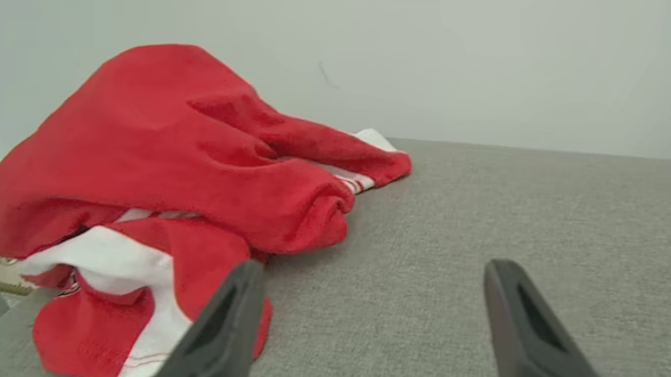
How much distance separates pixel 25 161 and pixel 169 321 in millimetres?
125

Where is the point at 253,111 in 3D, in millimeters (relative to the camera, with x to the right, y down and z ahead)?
(-48, -45, 336)

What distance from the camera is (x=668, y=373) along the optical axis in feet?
0.727

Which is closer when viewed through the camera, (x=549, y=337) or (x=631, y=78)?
(x=549, y=337)

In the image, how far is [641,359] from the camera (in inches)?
9.05

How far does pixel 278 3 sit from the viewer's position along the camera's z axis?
667mm

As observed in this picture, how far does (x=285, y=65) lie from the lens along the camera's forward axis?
2.276ft

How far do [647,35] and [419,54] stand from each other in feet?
0.775

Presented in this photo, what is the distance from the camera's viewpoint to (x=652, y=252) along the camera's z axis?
0.296m

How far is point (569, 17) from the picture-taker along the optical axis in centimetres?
57.6

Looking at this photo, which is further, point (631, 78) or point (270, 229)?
point (631, 78)

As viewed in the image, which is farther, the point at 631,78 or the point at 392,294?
the point at 631,78

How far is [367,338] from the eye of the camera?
25.9cm

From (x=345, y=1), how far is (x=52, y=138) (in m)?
0.410

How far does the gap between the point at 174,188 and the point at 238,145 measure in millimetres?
42

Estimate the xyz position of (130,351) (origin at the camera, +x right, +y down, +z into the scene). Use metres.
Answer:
(-0.100, 0.079, 0.271)

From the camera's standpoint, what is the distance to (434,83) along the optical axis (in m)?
0.645

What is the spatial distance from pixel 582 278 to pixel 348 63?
447 millimetres

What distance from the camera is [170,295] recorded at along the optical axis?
28.7cm

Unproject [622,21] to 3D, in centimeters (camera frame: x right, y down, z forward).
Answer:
(29.2, -17.1, 56.1)

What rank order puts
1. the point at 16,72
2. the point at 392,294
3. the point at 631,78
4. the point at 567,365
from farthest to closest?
the point at 16,72
the point at 631,78
the point at 392,294
the point at 567,365

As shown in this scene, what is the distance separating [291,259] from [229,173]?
68 millimetres

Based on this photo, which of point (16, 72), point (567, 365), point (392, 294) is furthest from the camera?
point (16, 72)
